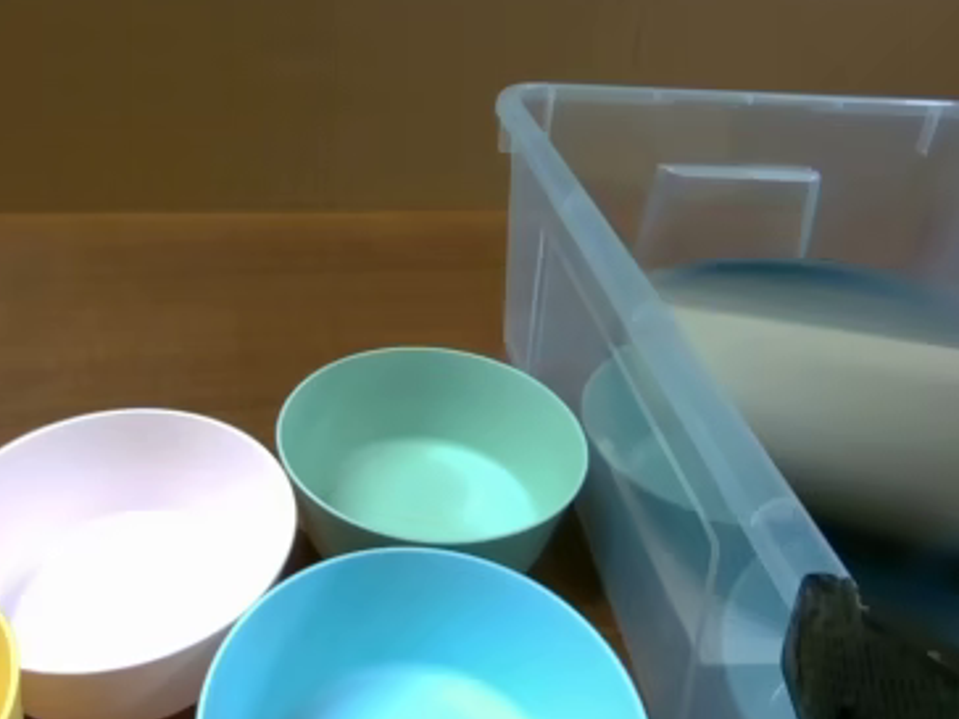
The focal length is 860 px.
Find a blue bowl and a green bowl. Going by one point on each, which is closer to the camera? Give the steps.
Blue bowl: pixel (412, 670), depth ≈ 27.8 cm
Green bowl: pixel (436, 456), depth ≈ 38.2 cm
Comparison: 27.8 < 38.2
Answer: blue bowl
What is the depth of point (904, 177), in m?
0.471
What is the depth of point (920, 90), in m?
0.637
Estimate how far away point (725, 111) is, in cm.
44.7
